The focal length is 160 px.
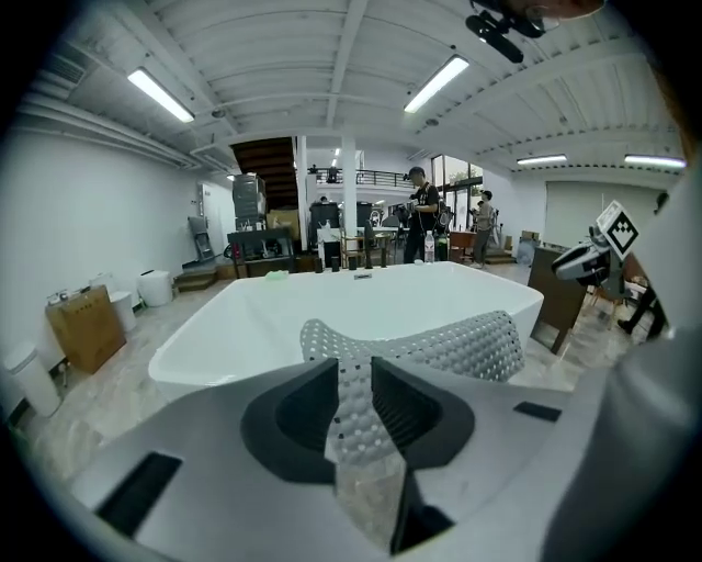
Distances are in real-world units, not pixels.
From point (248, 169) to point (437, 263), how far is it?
4.16 meters

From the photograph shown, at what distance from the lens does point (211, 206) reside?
3382 millimetres

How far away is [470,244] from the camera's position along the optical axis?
11.209 ft

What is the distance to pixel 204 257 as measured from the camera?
2960 mm

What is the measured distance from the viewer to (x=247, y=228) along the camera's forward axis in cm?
245.5

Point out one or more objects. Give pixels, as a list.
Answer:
- mat (439, 345)

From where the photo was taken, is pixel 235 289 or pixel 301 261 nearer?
pixel 235 289

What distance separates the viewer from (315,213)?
2.96m

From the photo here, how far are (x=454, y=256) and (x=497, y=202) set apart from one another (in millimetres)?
2857

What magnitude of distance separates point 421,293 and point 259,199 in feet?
10.54

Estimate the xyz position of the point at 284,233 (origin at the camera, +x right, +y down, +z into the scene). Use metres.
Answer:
(-1.086, -0.712, 2.440)

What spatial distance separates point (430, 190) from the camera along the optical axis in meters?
1.78

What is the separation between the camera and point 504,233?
3.98m

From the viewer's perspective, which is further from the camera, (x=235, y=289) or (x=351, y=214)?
(x=351, y=214)

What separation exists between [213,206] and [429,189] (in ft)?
16.72

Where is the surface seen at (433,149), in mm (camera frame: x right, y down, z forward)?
(1797, -2894, 2945)

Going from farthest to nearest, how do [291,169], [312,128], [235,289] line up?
1. [291,169]
2. [312,128]
3. [235,289]

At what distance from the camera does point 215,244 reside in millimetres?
3665
